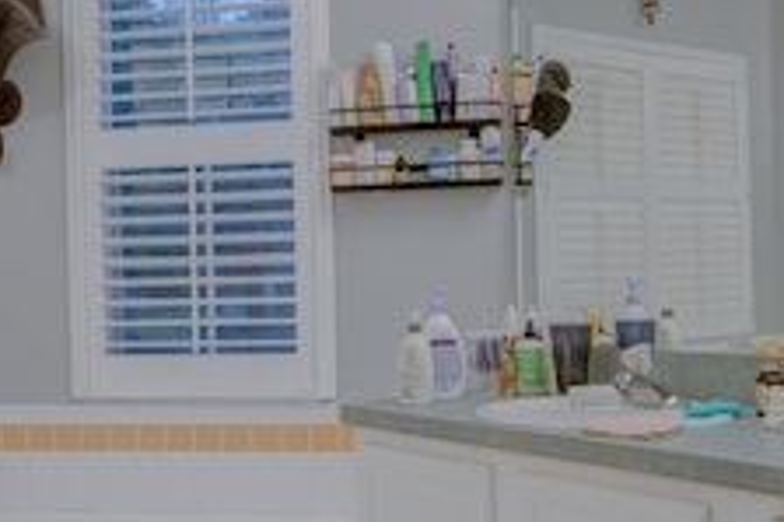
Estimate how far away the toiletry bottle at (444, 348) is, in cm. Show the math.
Edges: (440, 299), (451, 397)
Physical size ≈ 24.4 cm
Size in pixels = √((451 − 440)² + (397 − 299)²) = 99 px
Focal length ≈ 1060 px
Distance from the camera = focal length × physical size / size in pixels = 1060 × 24.4 / 99 = 261.3 cm
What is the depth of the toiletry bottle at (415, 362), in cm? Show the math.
Edges: (415, 314), (415, 400)
Physical size ≈ 21.2 cm
Size in pixels = 400 − 314 = 86 px
Distance from the camera = focal length × physical size / size in pixels = 1060 × 21.2 / 86 = 261.3 cm
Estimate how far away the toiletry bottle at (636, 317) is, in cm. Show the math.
Edges: (643, 281), (623, 356)
Physical size ≈ 18.2 cm
Size in pixels = √((643 − 623)² + (356 − 281)²) = 78 px
Distance from the camera = focal length × physical size / size in pixels = 1060 × 18.2 / 78 = 247.3 cm
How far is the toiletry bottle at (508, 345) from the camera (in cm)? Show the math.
Edges: (513, 302), (505, 398)
Physical size ≈ 23.5 cm
Size in pixels = √((513 − 505)² + (398 − 302)²) = 96 px
Distance from the camera = focal length × physical size / size in pixels = 1060 × 23.5 / 96 = 259.5 cm
